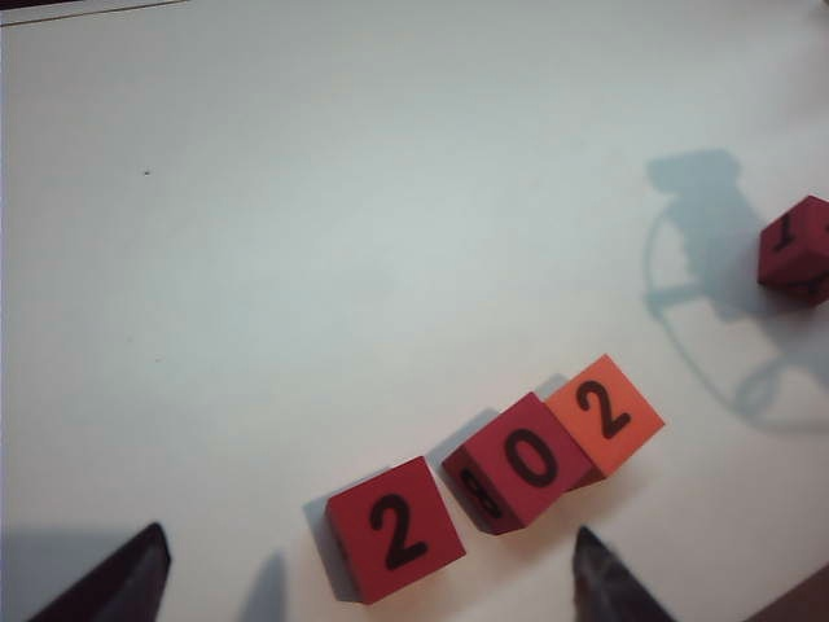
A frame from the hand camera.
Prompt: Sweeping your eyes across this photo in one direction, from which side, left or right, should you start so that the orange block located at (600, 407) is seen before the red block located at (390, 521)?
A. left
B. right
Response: B

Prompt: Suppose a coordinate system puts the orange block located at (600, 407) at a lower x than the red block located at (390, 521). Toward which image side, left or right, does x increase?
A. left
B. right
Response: A

